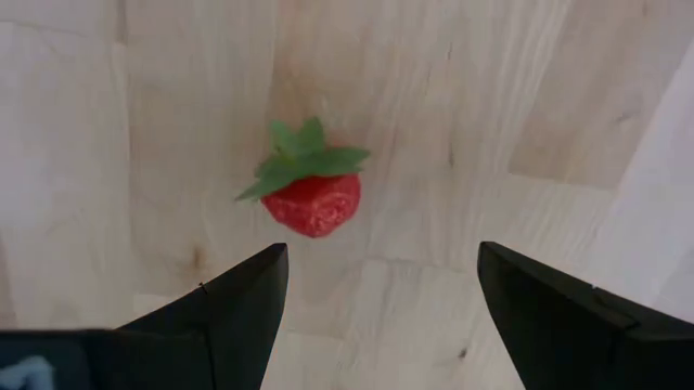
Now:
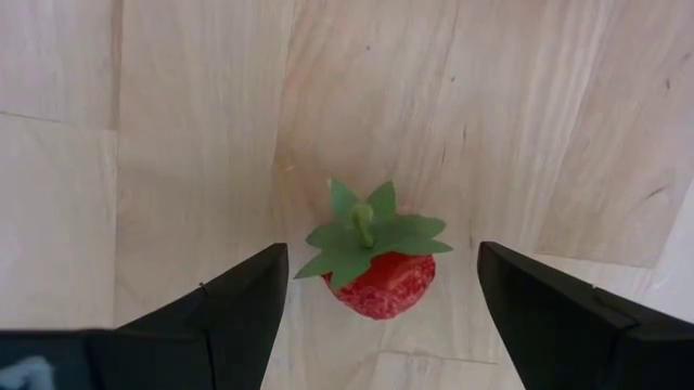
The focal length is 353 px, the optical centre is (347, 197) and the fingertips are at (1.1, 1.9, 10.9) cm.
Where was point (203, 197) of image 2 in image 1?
[207, 113]
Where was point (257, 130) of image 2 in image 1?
[256, 47]
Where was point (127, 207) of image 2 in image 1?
[137, 118]
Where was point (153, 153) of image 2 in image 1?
[160, 67]
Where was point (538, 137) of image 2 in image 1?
[519, 59]
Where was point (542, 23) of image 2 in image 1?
out of view
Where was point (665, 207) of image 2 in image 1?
[632, 130]
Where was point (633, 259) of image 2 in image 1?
[597, 181]
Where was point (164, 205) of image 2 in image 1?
[171, 119]
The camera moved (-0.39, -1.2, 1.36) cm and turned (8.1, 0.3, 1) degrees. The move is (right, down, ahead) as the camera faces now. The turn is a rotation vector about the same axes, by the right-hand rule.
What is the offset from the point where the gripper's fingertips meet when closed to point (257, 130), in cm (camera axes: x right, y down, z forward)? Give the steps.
Same point in image 1: (256, 47)
Lens distortion: small
Without the rotation = (256, 47) rotated by (-8.1, -0.3, -1) degrees = (256, 104)
Disparity in y = 104 - 130 = -26 px
Pixels from centre = 104 - 197 = -93 px
Depth = (focal length * move down - pixels from centre * move ahead) / disparity = (353 * (-1.2) - (-93) * 1.36) / (-26) = (-423.6 - (-126.48)) / (-26) = -297.12 / (-26) = 11.4 cm
Right of the camera = (x - centre x) * depth / focal length = (257 - 347) * 11.4 / 353 = -2.9 cm
Down from the camera = (y - centre y) * depth / focal length = (130 - 197) * 11.4 / 353 = -2.2 cm
From the fingertips = (right, down, depth) - fingertips = (-2.9, -2.2, 11.4) - (1.1, 1.9, 10.9) = (-4.0, -4.1, 0.5) cm
Between the fingers? no
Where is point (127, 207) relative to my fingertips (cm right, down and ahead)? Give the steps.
Same point in image 1: (137, 118)
Lens distortion: small
Without the rotation = (137, 118) rotated by (-8.1, -0.3, -1) degrees = (138, 173)
Disparity in y = 173 - 207 = -34 px
Pixels from centre = 173 - 197 = -24 px
Depth = (focal length * move down - pixels from centre * move ahead) / disparity = (353 * (-1.2) - (-24) * 1.36) / (-34) = (-423.6 - (-32.64)) / (-34) = -390.96 / (-34) = 11.5 cm
Right of the camera = (x - centre x) * depth / focal length = (127 - 347) * 11.5 / 353 = -7.2 cm
Down from the camera = (y - centre y) * depth / focal length = (207 - 197) * 11.5 / 353 = 0.3 cm
From the fingertips = (right, down, depth) - fingertips = (-7.2, 0.3, 11.5) - (1.1, 1.9, 10.9) = (-8.3, -1.6, 0.6) cm
Between the fingers? no
